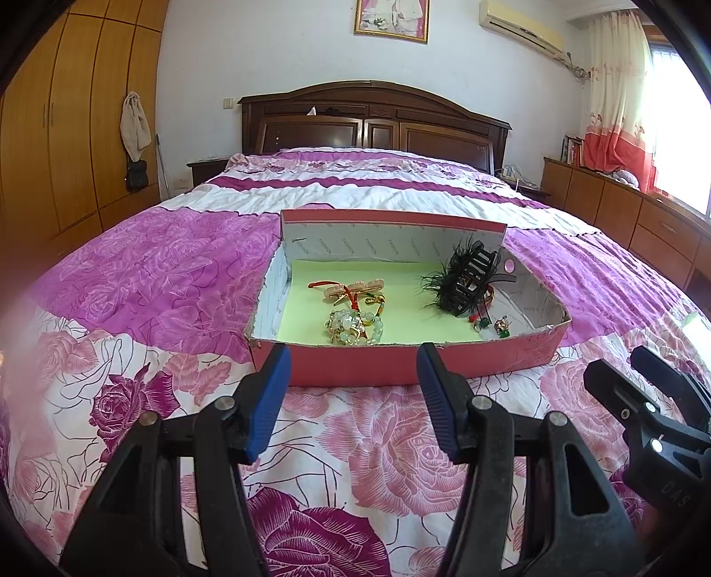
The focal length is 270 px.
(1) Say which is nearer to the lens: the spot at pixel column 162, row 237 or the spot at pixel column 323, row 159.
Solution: spot at pixel column 162, row 237
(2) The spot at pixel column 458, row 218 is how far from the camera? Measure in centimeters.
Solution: 28.7
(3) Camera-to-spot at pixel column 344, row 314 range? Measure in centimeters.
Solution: 25.5
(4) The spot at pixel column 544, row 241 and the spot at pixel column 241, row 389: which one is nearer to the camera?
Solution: spot at pixel column 241, row 389
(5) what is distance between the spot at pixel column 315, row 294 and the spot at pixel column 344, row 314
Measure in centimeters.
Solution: 5.4
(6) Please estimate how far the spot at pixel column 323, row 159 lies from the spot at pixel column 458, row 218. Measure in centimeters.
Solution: 126.7
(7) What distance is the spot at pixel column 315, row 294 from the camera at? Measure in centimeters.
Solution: 29.5
